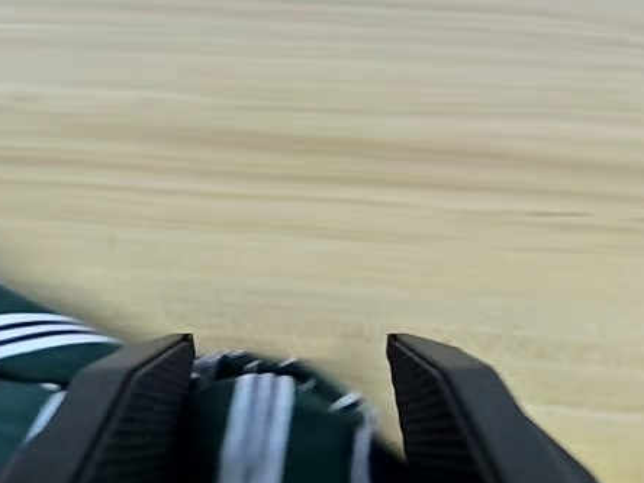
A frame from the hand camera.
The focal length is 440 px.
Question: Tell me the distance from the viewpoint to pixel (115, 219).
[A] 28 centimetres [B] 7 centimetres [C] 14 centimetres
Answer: [C] 14 centimetres

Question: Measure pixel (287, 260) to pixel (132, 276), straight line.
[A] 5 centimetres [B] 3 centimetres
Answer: [A] 5 centimetres

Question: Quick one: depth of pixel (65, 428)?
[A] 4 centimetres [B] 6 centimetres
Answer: [B] 6 centimetres

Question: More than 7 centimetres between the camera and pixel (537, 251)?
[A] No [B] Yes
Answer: [B] Yes

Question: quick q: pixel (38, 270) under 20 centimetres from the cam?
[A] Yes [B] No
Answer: [A] Yes

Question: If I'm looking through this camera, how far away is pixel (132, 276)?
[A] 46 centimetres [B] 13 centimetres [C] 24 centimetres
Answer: [B] 13 centimetres

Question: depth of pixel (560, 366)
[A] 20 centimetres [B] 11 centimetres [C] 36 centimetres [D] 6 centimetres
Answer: [B] 11 centimetres

